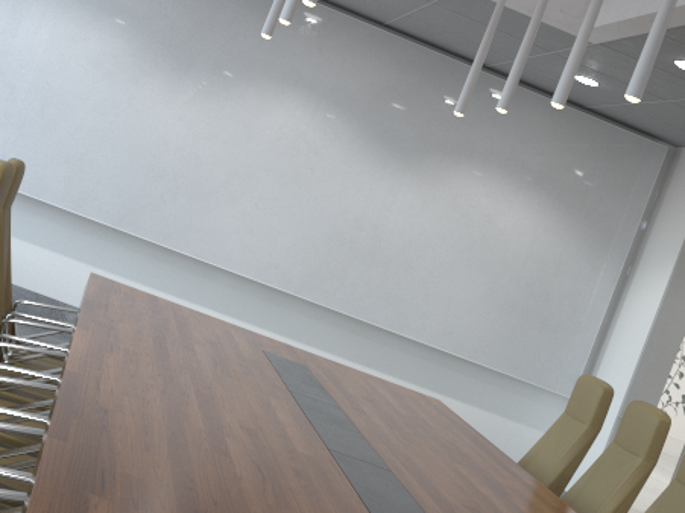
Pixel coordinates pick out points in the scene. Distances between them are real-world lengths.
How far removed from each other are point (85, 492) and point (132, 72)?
8.68 m

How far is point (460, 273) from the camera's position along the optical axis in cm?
1210

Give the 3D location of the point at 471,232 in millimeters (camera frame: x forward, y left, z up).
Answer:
(12091, -1158, 214)

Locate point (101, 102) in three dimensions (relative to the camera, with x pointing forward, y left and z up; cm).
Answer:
(1147, 207, 132)

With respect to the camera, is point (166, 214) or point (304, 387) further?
point (166, 214)

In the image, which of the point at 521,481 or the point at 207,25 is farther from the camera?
the point at 207,25

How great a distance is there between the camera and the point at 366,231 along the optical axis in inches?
470

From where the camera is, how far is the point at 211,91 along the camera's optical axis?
38.1 ft

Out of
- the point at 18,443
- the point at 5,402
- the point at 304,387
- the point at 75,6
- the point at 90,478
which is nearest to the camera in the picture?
the point at 90,478

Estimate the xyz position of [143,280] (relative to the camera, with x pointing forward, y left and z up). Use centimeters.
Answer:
(1186, 175, -20)

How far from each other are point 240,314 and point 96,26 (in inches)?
111

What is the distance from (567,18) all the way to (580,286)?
12.6 ft

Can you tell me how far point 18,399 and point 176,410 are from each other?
1.72m

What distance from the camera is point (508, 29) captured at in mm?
9963

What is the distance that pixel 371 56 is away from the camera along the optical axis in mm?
11812

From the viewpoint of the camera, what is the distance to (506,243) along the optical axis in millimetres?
12152

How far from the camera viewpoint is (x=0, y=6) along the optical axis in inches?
444

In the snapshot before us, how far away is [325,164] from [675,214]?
3.15 metres

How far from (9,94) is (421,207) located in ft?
12.1

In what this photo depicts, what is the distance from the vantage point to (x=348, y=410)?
6.35 meters

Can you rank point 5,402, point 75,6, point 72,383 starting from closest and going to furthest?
1. point 72,383
2. point 5,402
3. point 75,6

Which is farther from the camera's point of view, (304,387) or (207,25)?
(207,25)

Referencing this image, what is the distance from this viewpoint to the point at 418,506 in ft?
15.2
